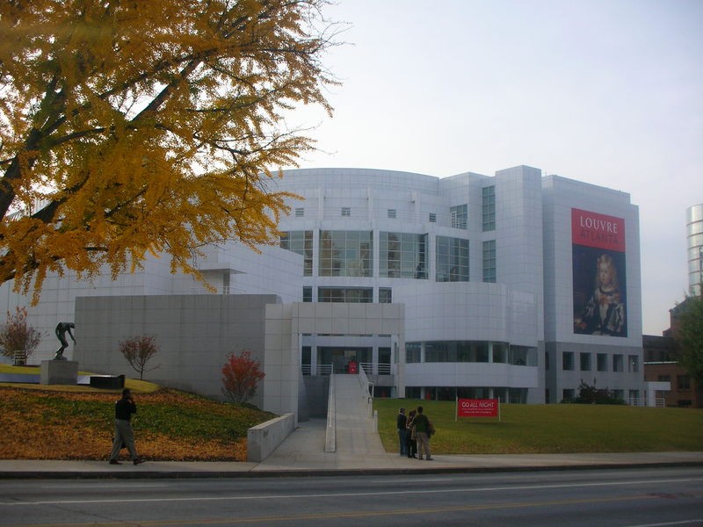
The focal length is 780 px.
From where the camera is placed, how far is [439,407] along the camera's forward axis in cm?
4475

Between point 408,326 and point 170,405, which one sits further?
point 408,326

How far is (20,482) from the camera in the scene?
16.3 meters

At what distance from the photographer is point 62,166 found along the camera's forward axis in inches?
539

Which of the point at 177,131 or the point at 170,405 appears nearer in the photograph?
the point at 177,131

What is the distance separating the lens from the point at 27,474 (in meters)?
17.2

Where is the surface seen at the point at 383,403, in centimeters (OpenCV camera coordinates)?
(197, 863, 4788)

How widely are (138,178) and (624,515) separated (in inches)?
393

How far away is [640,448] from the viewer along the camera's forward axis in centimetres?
3109

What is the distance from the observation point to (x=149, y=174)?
1291 centimetres

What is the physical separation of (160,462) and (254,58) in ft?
37.6

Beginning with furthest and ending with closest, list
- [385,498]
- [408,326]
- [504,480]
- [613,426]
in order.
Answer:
[408,326] > [613,426] > [504,480] > [385,498]

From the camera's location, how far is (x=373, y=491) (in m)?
16.1

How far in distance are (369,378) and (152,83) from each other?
56.7 m

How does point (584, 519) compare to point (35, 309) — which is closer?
point (584, 519)

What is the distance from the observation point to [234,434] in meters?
25.7

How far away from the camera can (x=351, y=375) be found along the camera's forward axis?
5722 centimetres

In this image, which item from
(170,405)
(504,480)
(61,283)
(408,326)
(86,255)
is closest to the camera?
(86,255)

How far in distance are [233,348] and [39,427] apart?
19.7m

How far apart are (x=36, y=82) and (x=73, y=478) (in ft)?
30.5

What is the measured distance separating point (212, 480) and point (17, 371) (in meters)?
21.5

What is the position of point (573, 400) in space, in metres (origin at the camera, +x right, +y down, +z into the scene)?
(21.66, 13.42, 75.94)

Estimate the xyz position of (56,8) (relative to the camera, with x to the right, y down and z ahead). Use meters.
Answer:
(-4.52, -3.92, 11.94)
